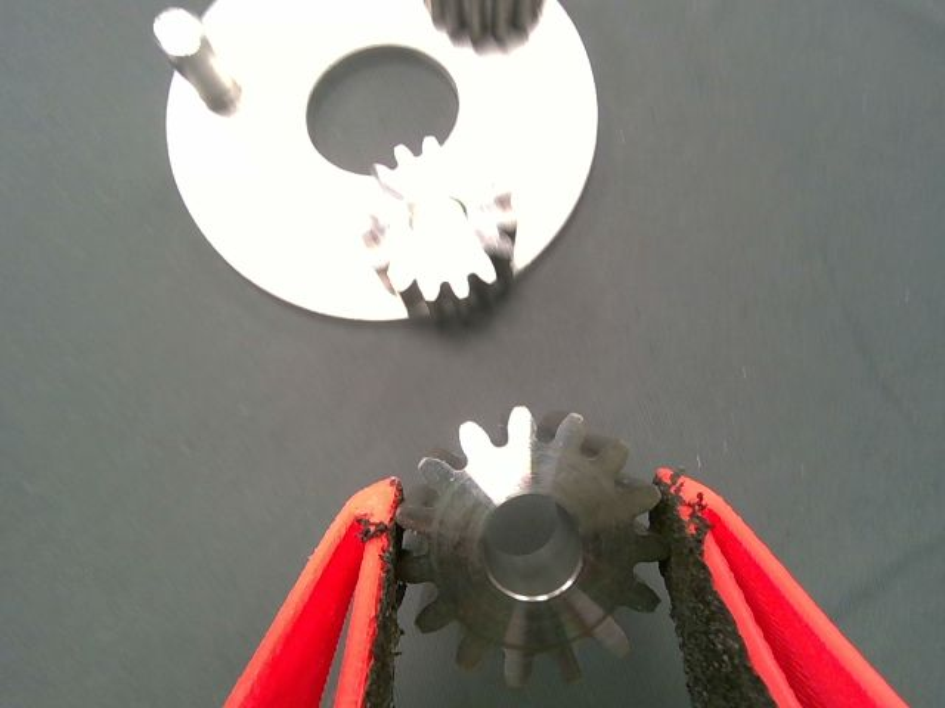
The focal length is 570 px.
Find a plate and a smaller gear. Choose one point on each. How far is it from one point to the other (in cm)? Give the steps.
Plate: pixel (266, 221), depth: about 18.2 cm
Smaller gear: pixel (524, 553), depth: about 8.8 cm
Gap across the image: about 10.5 cm
Depth gap = 18.2 - 8.8 = 9.4 cm
Distance = sqrt(gap across the image^2 + depth gap^2) = sqrt(10.5^2 + 9.4^2) = 14.1 cm
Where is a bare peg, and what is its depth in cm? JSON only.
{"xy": [191, 50], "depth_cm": 16.5}
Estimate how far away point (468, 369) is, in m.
0.173
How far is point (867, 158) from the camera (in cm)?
18.9
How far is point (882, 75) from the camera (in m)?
0.197
